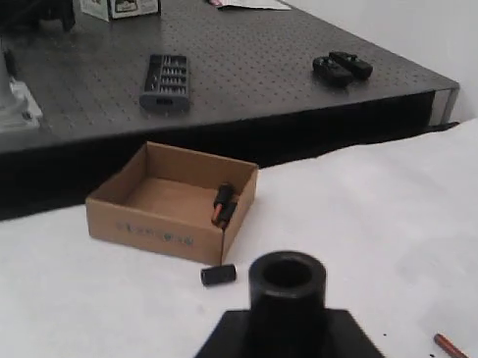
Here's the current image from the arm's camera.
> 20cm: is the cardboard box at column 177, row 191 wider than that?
nope
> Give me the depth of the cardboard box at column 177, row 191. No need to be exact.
around 59cm
